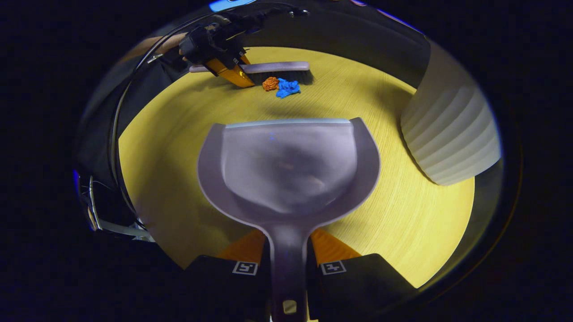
Q1. Which of the point at (385, 78) and the point at (283, 192) is at the front, depth-wise?
A1. The closer one is the point at (283, 192).

Q2. Tell me the distance between the camera and the point at (310, 264). A rough figure will do.
A2. Roughly 3 in.

Q3. closer to camera: the point at (244, 137) or the point at (378, 99)?
A3. That's the point at (244, 137).

Q4. please estimate depth for the point at (313, 60)
A rough figure will do.
A4. Its depth is about 11 in.

